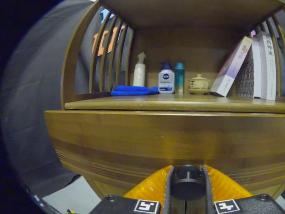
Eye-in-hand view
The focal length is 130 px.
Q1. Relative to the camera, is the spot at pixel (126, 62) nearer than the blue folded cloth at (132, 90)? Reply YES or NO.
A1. NO.

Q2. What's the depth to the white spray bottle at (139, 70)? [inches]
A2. 19.5 inches.

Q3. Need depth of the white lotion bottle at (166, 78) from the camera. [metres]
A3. 0.464 metres.

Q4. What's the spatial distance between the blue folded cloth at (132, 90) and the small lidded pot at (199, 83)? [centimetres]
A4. 22.0 centimetres.

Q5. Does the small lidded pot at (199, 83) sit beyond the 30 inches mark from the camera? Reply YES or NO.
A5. NO.

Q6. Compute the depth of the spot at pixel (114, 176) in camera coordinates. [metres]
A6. 0.180 metres.

